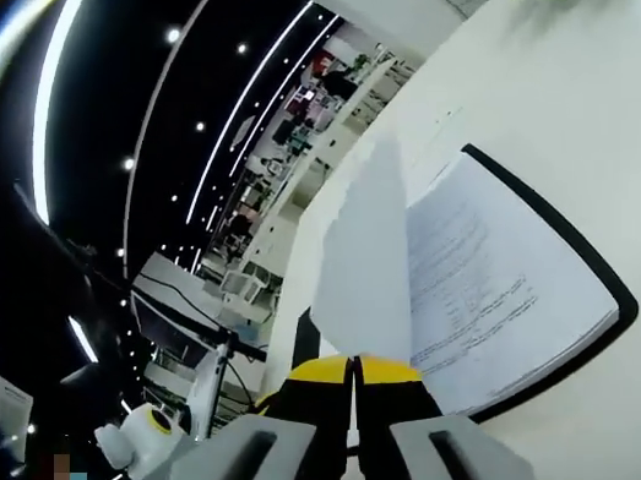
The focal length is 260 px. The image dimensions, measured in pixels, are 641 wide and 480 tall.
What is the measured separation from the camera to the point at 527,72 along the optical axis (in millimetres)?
237

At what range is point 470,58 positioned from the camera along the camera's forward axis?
447 millimetres

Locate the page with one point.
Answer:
(369,252)

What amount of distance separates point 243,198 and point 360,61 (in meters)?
4.07

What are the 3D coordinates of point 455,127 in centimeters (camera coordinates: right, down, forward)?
(22.5, -19.5, 37.0)

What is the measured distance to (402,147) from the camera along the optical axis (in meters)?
0.54

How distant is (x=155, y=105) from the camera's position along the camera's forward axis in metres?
2.18

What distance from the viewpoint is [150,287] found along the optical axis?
403.6cm

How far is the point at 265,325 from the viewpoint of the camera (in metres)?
3.63

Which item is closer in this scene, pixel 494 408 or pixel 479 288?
pixel 494 408

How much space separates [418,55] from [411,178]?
2.44 metres

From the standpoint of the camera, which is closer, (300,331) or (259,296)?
(300,331)

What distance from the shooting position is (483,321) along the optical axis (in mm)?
167

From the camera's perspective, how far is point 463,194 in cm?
26.4

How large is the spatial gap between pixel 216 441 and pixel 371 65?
5.45 meters

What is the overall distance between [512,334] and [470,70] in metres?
0.57

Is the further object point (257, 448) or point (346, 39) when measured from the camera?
point (346, 39)

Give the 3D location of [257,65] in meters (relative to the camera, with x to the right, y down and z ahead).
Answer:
(-1.318, -3.398, 4.136)
